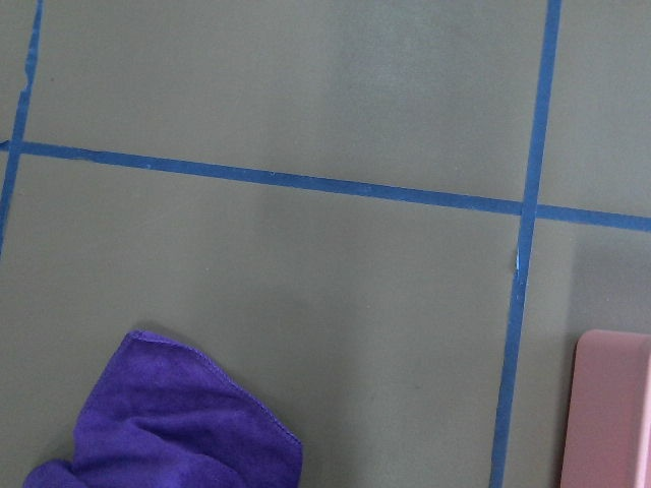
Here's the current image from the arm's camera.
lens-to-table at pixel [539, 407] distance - 333 millimetres
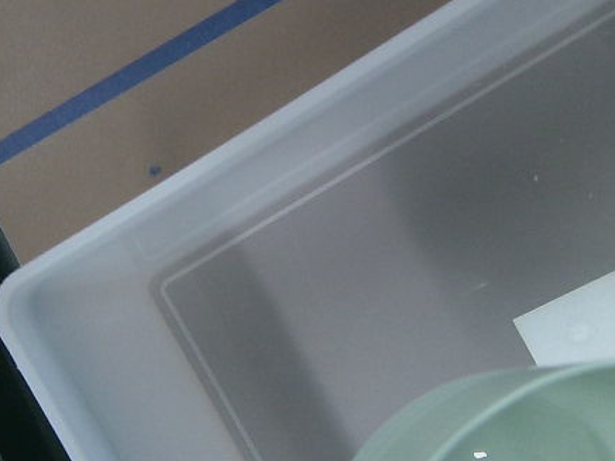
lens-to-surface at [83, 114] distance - 292 millimetres
